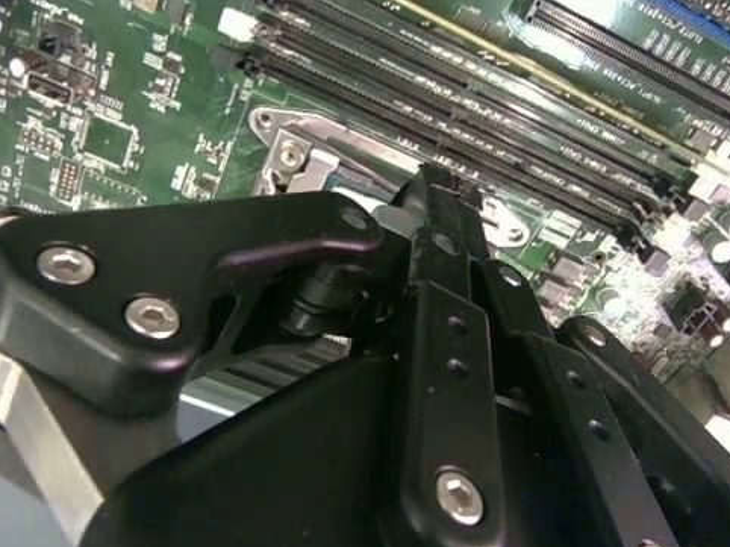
> Please tell me whether pixel <170, 71> or pixel <129, 217> is farther from the camera.
Pixel <170, 71>
> How far is pixel <668, 538> from me, looking through this camera?
0.070 metres
> Please report the distance between the lens and pixel <382, 206>.
0.132 metres
